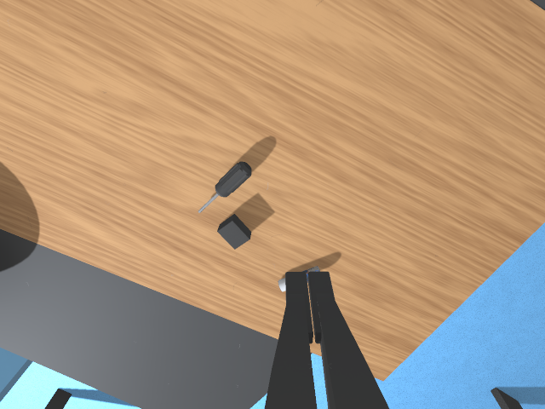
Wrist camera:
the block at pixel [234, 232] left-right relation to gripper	Left
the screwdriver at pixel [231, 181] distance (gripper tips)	18 cm
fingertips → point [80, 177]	29 cm
